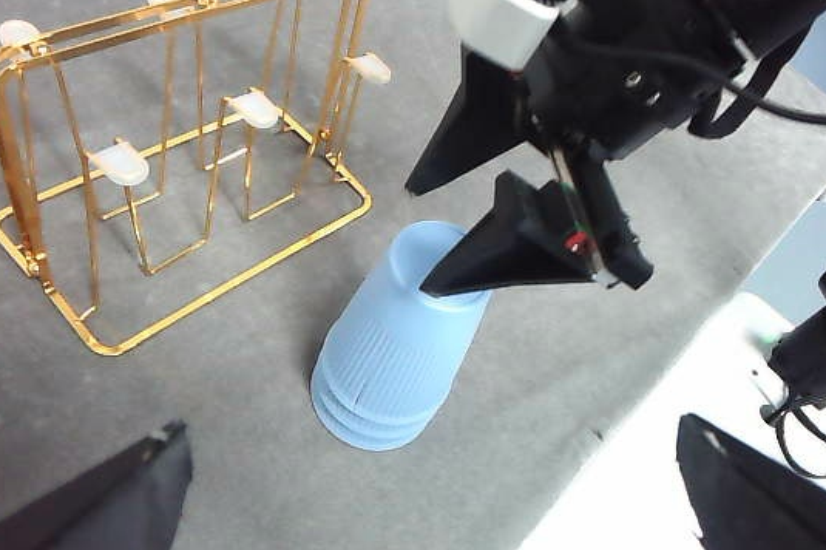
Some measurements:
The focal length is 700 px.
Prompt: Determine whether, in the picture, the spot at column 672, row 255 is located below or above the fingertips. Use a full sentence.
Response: In the picture, the spot at column 672, row 255 is above the fingertips.

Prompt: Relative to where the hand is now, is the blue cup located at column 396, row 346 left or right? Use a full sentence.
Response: To grasp the blue cup located at column 396, row 346, the jaws have to slide left.

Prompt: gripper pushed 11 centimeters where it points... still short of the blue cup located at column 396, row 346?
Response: yep

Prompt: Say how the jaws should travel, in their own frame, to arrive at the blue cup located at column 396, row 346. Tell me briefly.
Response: Move 2.2 centimeters left, 9.5 centimeters down and 22.4 centimeters forward.

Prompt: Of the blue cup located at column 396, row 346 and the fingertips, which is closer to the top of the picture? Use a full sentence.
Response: The blue cup located at column 396, row 346 is closer to the top edge than the fingertips.

